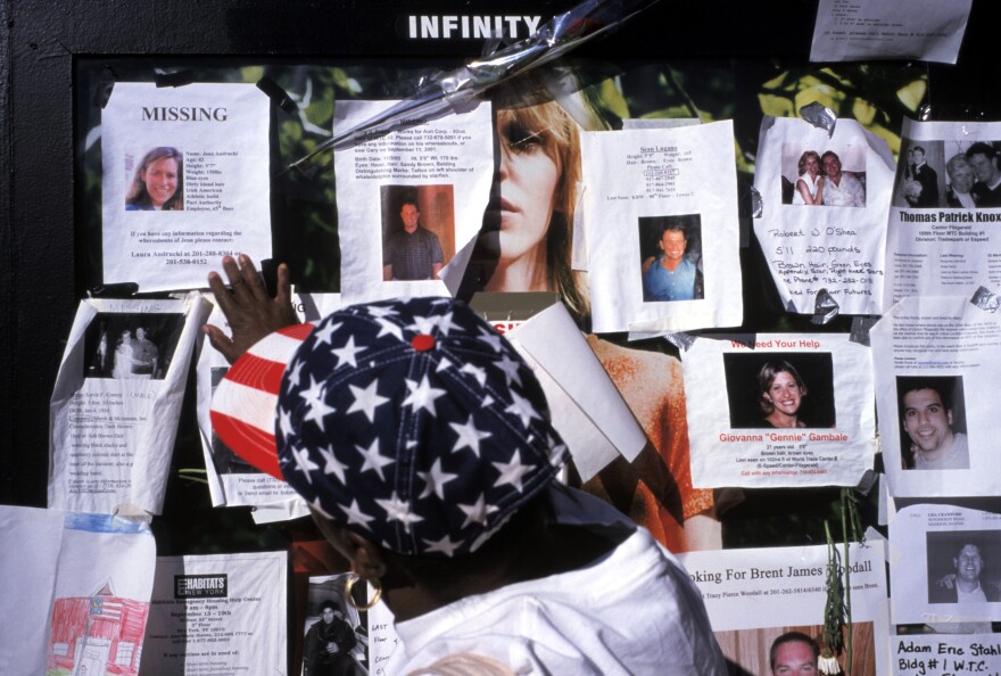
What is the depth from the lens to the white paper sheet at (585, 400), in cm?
138.4
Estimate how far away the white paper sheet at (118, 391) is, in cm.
138.0
